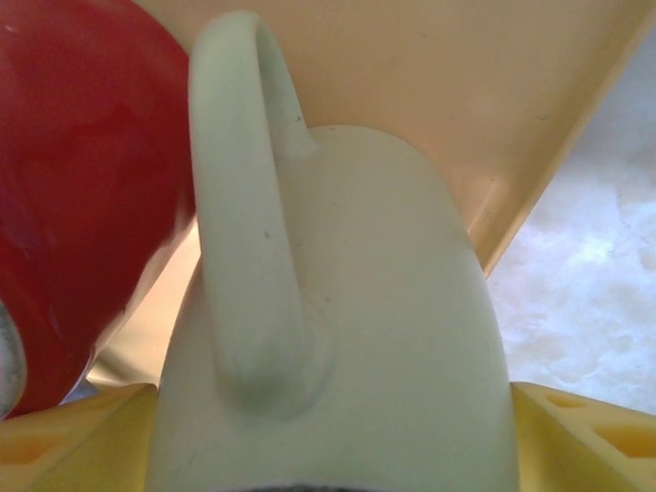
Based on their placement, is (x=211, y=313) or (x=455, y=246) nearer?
(x=211, y=313)

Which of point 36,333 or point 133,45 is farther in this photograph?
point 133,45

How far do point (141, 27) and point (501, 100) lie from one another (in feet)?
0.332

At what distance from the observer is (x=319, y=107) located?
0.123m

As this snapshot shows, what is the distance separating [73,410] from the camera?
0.249 feet

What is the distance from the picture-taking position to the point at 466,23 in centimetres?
10.9

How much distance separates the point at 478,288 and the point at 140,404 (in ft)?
0.242

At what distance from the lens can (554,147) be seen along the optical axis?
122mm

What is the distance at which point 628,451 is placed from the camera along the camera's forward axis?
0.071 meters

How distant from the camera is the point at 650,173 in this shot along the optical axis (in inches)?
5.26

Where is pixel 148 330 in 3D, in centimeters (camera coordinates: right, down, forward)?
(-7.9, 3.5, 17.7)

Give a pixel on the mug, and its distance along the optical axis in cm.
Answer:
[349,287], 6.5 cm

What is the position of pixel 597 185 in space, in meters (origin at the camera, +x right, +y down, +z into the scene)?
(0.092, -0.022, 0.137)

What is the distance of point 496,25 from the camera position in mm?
109

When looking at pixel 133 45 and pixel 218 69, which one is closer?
pixel 218 69

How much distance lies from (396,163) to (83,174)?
6.8 cm

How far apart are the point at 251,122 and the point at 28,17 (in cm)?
5.6

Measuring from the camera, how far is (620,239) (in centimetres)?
14.8
